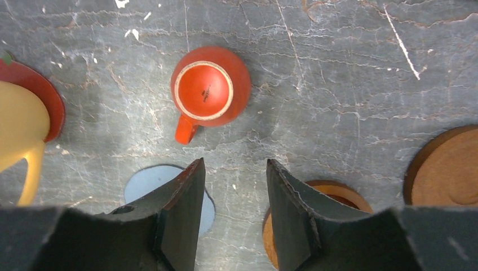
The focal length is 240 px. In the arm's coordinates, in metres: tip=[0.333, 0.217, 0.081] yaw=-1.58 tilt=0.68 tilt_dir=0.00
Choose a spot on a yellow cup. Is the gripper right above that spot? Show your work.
Yellow cup: pixel (23, 113)
Going straight down, the gripper lands at: (236, 137)
Error right in the image ≈ -0.166 m
Error up in the image ≈ 0.026 m
Image right, in the arm's axes = (cos(yaw), sin(yaw)) = (cos(-1.58), sin(-1.58)) = (-0.009, -1.000)
Image up, in the arm's axes = (-sin(yaw), cos(yaw)) = (1.000, -0.009)
Move = error right × image right + error up × image up = -0.166 × (-0.009, -1.000) + 0.026 × (1.000, -0.009) = (0.027, 0.166) m
New position = tip + move = (0.333, 0.217) + (0.027, 0.166) = (0.360, 0.383) m
Distance to move = √(0.027² + 0.166²) = 0.168 m
Lined up (within 0.02 m)? 0.168 ≥ 0.02, so no
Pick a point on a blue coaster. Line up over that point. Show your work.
Blue coaster: pixel (151, 177)
Going straight down, the gripper lands at: (236, 137)
Error right in the image ≈ -0.081 m
Error up in the image ≈ -0.038 m
Image right, in the arm's axes = (cos(yaw), sin(yaw)) = (cos(-1.58), sin(-1.58)) = (-0.009, -1.000)
Image up, in the arm's axes = (-sin(yaw), cos(yaw)) = (1.000, -0.009)
Move = error right × image right + error up × image up = -0.081 × (-0.009, -1.000) + (-0.038) × (1.000, -0.009) = (-0.037, 0.081) m
New position = tip + move = (0.333, 0.217) + (-0.037, 0.081) = (0.296, 0.298) m
Distance to move = √((-0.037)² + 0.081²) = 0.089 m
Lined up before the move (within 0.02 m)? 0.089 ≥ 0.02, so no
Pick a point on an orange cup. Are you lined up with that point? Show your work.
Orange cup: pixel (211, 84)
Going straight down, the gripper lands at: (236, 137)
Error right in the image ≈ -0.015 m
Error up in the image ≈ 0.048 m
Image right, in the arm's axes = (cos(yaw), sin(yaw)) = (cos(-1.58), sin(-1.58)) = (-0.009, -1.000)
Image up, in the arm's axes = (-sin(yaw), cos(yaw)) = (1.000, -0.009)
Move = error right × image right + error up × image up = -0.015 × (-0.009, -1.000) + 0.048 × (1.000, -0.009) = (0.048, 0.015) m
New position = tip + move = (0.333, 0.217) + (0.048, 0.015) = (0.381, 0.232) m
Distance to move = √(0.048² + 0.015²) = 0.050 m
Lined up (within 0.02 m)? 0.050 ≥ 0.02, so no
